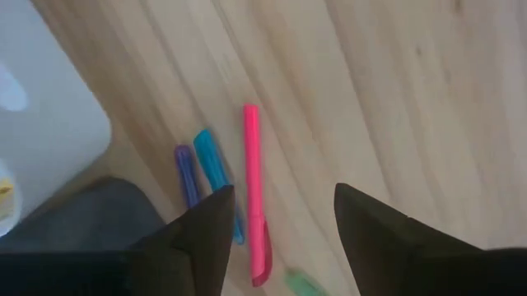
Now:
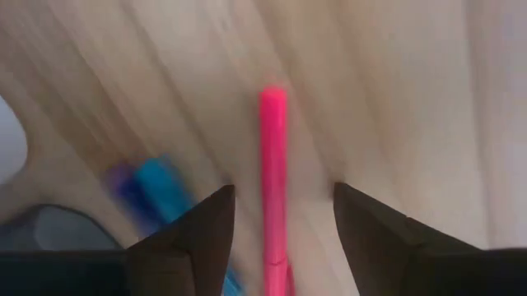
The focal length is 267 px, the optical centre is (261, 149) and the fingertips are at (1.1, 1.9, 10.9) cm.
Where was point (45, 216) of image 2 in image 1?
[112, 187]
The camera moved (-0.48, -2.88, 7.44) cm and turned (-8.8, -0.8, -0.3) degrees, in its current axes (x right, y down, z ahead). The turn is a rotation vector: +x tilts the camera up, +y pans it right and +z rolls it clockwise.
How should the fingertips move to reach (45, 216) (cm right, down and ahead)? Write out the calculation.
Same point in image 1: (112, 187)
Lens distortion: small
Corrected for the turn = (112, 187) rotated by (8.8, 0.8, 0.3) degrees = (118, 145)
Parallax in x = 118 - 45 = 73 px
Pixels from centre = 118 - 261 = -143 px
Depth = (focal length * move right - pixels from centre * move ahead) / parallax = (267 * (-0.48) - (-143) * 7.44) / 73 = (-128.16 - (-1063.92)) / 73 = 935.76 / 73 = 12.8 cm
Right of the camera = (x - centre x) * depth / focal length = (45 - 261) * 12.8 / 267 = -10.4 cm
Down from the camera = (y - centre y) * depth / focal length = (216 - 149) * 12.8 / 267 = 3.2 cm
Offset = (right, down, depth) - fingertips = (-10.4, 3.2, 12.8) - (1.1, 1.9, 10.9) = (-11.5, 1.3, 1.9) cm
Between the fingers? no
